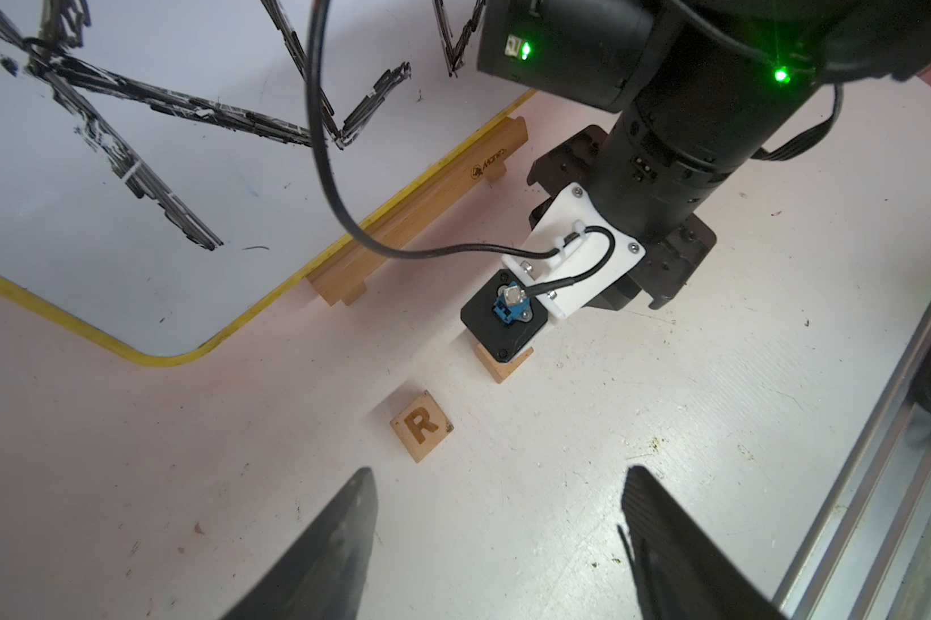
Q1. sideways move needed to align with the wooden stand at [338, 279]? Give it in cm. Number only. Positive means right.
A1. -10.4

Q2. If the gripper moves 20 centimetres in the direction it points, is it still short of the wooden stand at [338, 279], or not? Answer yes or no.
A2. no

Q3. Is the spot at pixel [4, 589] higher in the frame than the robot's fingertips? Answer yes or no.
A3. no

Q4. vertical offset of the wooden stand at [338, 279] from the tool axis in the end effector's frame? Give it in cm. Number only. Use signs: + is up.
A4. -2.5

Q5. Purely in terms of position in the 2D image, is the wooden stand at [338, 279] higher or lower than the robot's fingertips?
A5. higher

